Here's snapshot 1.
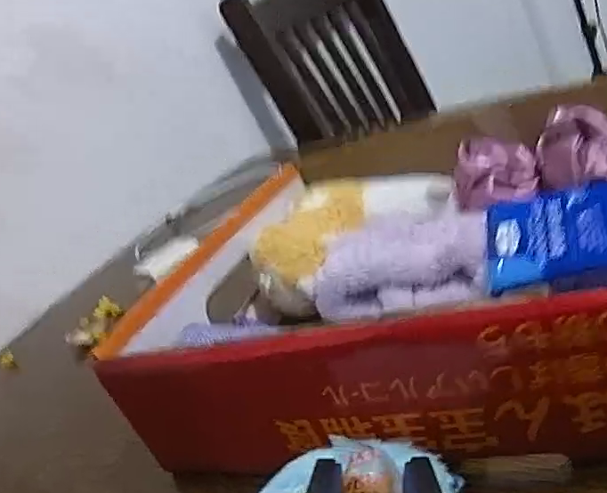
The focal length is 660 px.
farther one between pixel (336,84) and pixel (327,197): pixel (336,84)
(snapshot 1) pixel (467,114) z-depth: 381 millimeters
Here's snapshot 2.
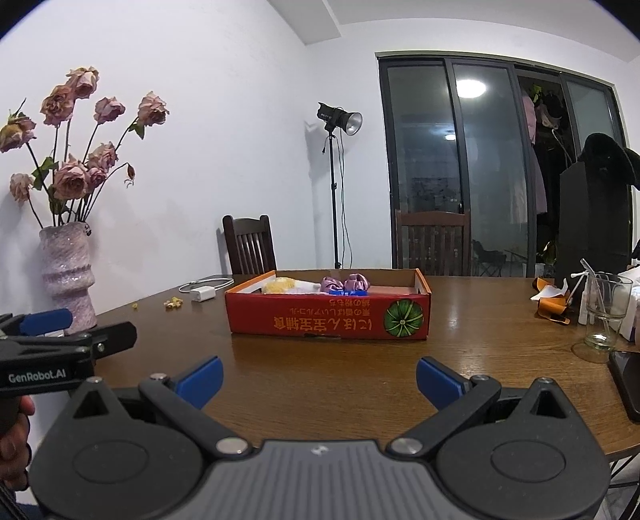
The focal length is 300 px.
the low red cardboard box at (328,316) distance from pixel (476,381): 361 millimeters
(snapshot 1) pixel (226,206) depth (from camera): 752 millimeters
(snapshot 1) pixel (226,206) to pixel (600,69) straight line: 1341 millimeters
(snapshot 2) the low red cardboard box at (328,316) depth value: 446 millimeters
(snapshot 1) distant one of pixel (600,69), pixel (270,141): pixel (600,69)
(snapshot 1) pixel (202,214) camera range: 778 millimeters
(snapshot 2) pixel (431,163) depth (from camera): 2079 millimeters
